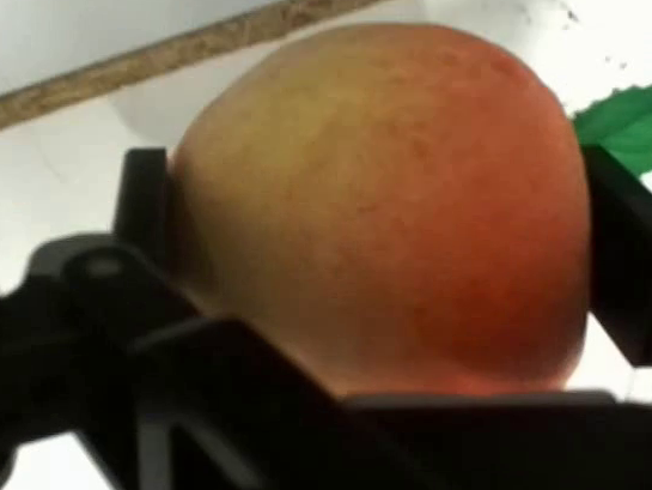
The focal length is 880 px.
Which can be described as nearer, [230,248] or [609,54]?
[230,248]

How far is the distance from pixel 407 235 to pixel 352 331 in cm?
1.7

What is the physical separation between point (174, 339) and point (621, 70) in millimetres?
203

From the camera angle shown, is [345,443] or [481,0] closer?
[345,443]

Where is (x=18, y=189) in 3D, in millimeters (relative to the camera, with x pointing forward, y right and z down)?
(226, -82, -14)

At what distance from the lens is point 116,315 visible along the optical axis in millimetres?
104

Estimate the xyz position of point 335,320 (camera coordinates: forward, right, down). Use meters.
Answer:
(0.135, 0.001, 0.011)

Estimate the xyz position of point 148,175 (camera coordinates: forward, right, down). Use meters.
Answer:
(0.149, -0.031, -0.012)

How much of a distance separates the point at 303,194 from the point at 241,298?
0.064 feet

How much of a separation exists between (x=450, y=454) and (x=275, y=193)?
57 mm

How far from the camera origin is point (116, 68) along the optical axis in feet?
0.712

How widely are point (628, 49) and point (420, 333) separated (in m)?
0.156

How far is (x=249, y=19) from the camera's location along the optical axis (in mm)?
222

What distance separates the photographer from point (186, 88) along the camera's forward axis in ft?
0.717

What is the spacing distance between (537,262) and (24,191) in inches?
5.67

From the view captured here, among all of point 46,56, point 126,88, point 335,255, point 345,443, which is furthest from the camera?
point 46,56

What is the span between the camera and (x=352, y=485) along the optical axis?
7.7cm

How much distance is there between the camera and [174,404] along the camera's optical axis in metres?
0.089

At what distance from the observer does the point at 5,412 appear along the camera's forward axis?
0.355ft

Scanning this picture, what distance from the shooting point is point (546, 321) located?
0.459ft

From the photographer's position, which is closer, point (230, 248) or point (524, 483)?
point (524, 483)

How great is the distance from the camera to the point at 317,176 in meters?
0.136

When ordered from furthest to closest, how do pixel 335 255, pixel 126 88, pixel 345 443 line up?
pixel 126 88 > pixel 335 255 > pixel 345 443
